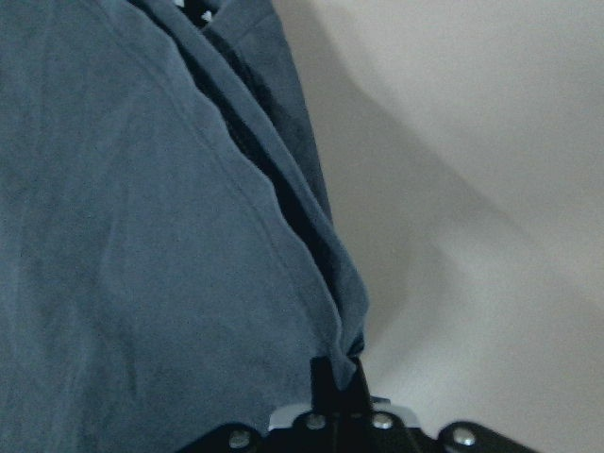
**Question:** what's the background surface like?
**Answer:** Plain, pale off-white surface

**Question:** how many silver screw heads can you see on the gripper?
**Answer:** There are four silver screw heads visible.

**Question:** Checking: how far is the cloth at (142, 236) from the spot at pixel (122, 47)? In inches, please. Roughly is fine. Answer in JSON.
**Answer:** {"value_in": 3}

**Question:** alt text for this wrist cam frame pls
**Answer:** A black gripper at the edge of a piece of blue-grey fabric on a pale surface.

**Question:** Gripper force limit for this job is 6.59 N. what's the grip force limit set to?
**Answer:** 6.59 N

